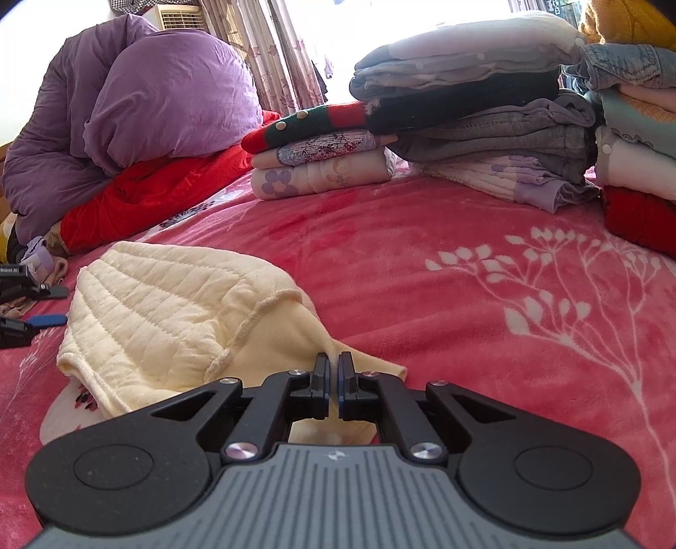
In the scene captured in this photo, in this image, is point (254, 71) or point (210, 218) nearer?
point (210, 218)

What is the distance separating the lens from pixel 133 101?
459 mm

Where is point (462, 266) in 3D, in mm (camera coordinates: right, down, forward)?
(91, -13, 210)

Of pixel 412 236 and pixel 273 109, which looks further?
pixel 273 109

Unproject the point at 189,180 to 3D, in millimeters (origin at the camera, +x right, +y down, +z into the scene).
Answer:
(-305, -221, 595)

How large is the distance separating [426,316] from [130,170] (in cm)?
69.3

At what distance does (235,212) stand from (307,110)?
17.9 centimetres

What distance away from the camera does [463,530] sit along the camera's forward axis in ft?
0.11

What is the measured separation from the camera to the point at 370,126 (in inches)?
13.25

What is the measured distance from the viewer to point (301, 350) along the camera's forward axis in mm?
148

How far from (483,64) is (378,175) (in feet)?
0.65

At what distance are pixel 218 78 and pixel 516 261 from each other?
70.7 centimetres

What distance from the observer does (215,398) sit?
77 millimetres

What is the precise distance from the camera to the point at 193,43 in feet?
1.63

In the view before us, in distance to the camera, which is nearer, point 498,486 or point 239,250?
point 498,486

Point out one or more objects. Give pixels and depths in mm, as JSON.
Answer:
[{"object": "purple duvet", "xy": [140, 106], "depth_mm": 468}, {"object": "blanket", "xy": [465, 296], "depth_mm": 189}, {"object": "red quilt", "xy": [161, 194], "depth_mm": 564}]

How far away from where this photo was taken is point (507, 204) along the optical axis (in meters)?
0.27

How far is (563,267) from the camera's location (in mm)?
182
